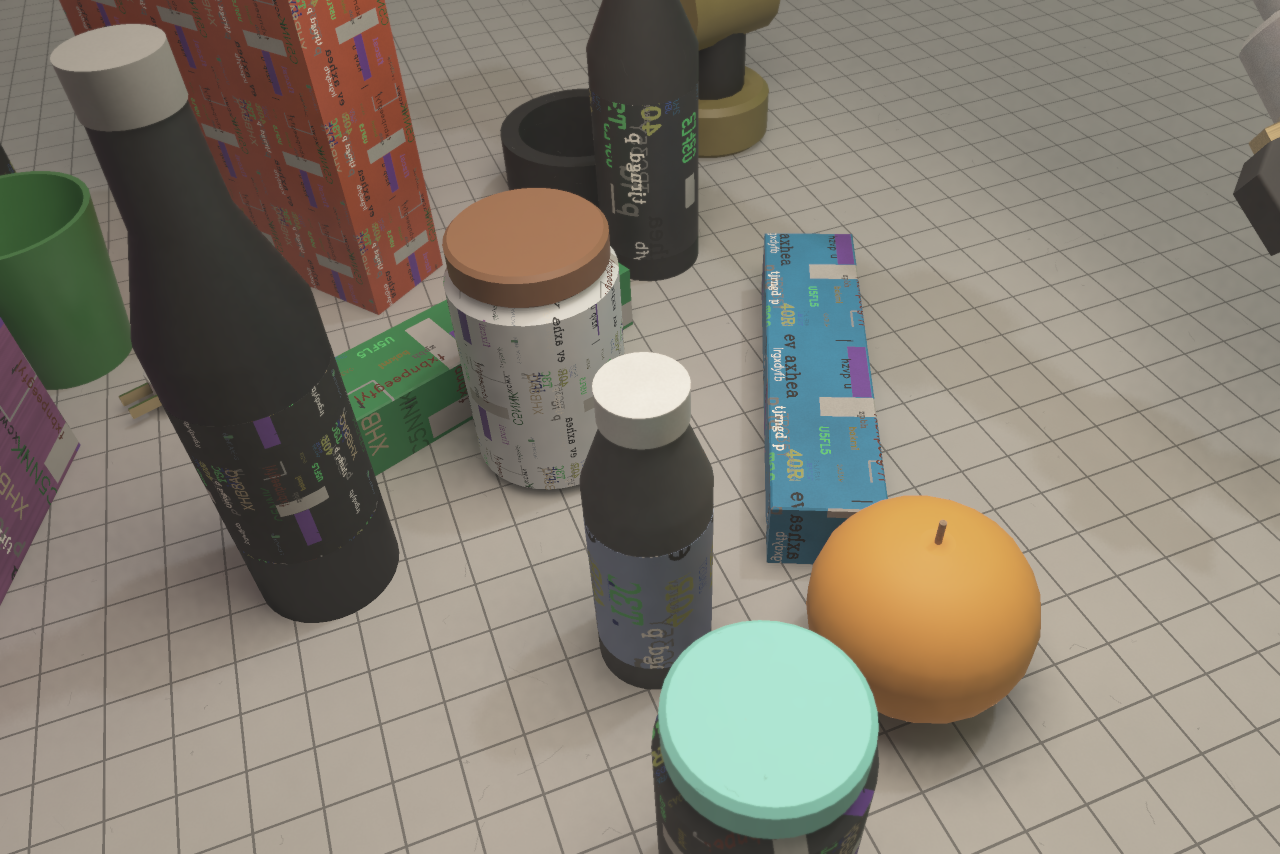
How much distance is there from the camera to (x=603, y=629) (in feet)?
1.219

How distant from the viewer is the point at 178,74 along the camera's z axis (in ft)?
0.913

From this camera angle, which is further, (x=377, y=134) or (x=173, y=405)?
(x=377, y=134)

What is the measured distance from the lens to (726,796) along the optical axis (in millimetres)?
235

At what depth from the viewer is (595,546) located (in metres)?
0.335

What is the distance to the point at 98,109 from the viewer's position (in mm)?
267

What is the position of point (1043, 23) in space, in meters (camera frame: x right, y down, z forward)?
(0.323, -0.323, 0.792)

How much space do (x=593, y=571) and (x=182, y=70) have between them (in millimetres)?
361

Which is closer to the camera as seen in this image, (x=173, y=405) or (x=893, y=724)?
(x=173, y=405)

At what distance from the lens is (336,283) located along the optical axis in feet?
1.837

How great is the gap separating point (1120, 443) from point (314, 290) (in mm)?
439

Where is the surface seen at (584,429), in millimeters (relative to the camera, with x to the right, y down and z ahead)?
(-24, 1, 431)

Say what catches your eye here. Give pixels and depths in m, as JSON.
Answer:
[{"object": "box", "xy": [815, 395], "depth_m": 0.443}]

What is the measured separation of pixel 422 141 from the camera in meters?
0.697

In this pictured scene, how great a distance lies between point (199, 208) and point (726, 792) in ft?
0.730

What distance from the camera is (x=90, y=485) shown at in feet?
1.551

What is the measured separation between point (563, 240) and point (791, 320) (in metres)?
0.140
